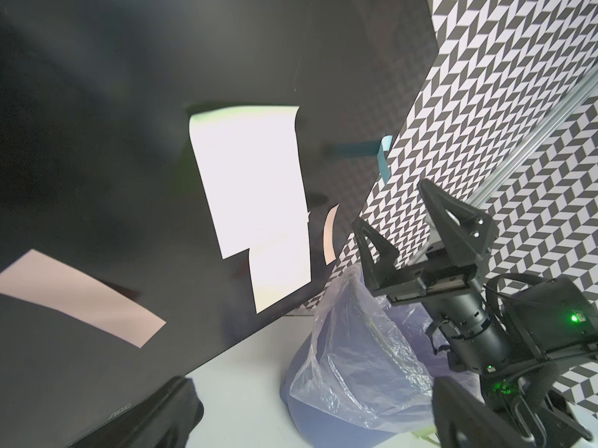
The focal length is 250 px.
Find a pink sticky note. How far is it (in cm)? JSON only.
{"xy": [39, 280], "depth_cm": 10.5}
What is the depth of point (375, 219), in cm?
58.0
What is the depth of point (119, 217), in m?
0.117
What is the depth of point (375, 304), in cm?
35.1
